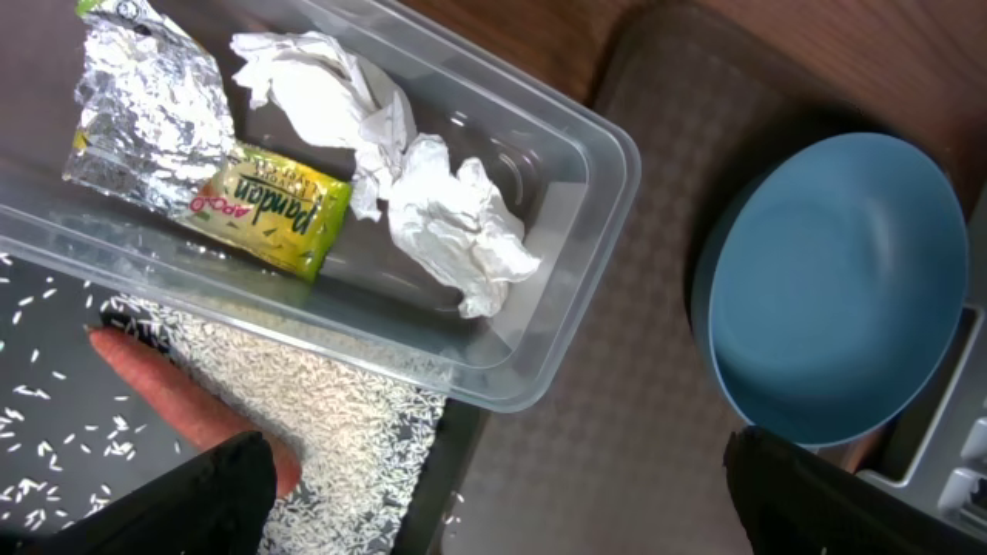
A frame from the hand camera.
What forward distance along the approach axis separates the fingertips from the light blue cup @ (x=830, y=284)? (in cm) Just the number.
25.6
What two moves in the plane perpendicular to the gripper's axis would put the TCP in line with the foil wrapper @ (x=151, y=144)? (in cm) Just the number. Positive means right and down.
[-16.6, -2.5]
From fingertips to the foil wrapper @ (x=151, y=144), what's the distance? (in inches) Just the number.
9.5
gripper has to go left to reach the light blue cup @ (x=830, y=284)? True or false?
False.
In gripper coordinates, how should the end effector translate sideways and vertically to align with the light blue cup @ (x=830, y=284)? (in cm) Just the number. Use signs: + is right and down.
[24.5, 9.3]
